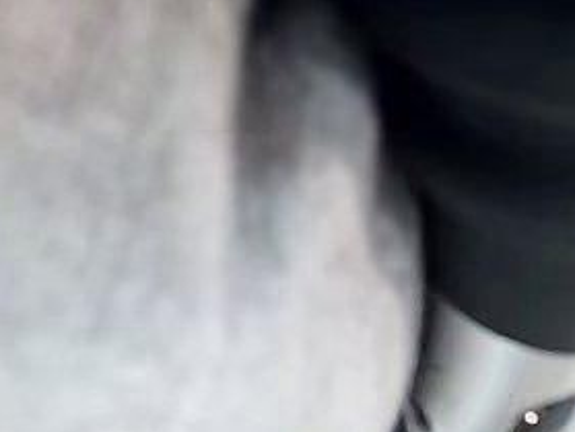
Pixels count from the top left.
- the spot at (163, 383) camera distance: 2.9 inches
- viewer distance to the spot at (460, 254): 2.8 inches
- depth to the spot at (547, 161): 2.2 inches
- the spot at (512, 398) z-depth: 3.1 inches
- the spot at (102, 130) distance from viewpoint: 2.6 inches
